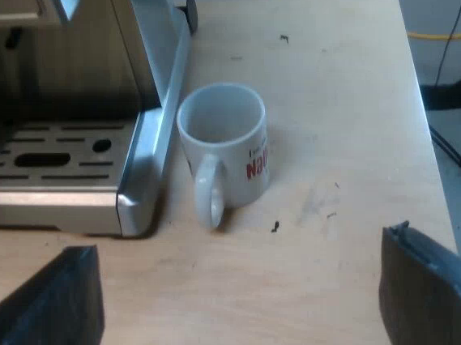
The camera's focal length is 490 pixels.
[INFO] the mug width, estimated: 3.1 inches
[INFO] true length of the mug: 5.0 inches
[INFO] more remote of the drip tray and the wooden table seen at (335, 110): the wooden table
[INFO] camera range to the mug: 17.1 inches
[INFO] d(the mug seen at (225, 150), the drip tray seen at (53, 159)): 7.2 inches
